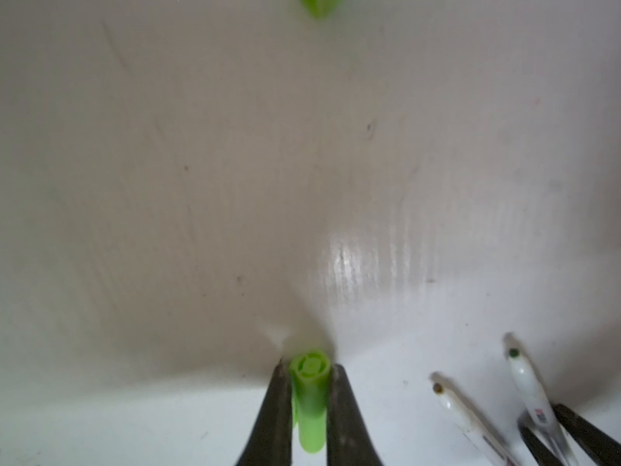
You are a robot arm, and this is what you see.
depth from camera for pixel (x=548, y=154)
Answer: roughly 7.4 centimeters
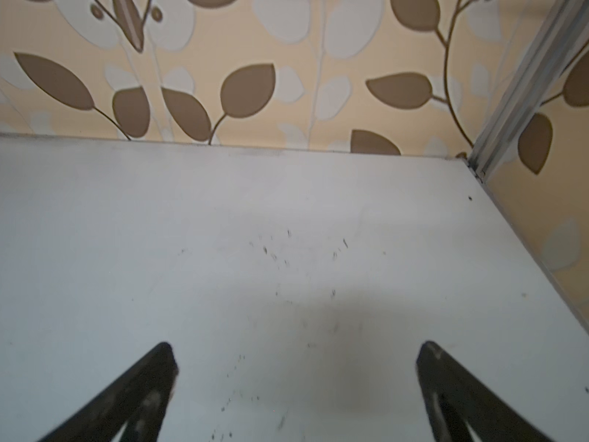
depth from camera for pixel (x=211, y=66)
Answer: roughly 39.5 centimeters
